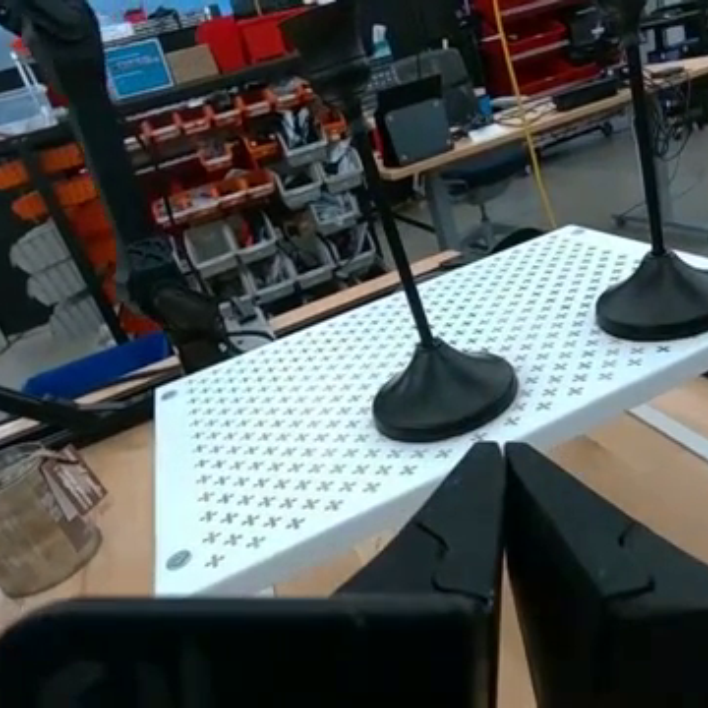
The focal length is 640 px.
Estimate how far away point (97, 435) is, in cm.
69.4
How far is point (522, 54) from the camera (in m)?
3.769
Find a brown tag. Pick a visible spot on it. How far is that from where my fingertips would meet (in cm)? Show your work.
Where the fingertips would meet: pixel (495, 465), depth ≈ 10.9 cm
Brown tag: pixel (79, 490), depth ≈ 49.5 cm
Forward = object depth - fingertip depth = 49.5 - 10.9 = 38.6 cm
Right of the fingertips ≈ -28.7 cm
Down from the fingertips ≈ 8.6 cm
Straight-line distance = √(forward² + right² + down²) = √(38.6² + (-28.7)² + 8.6²) = 48.9 cm
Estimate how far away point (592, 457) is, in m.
0.455
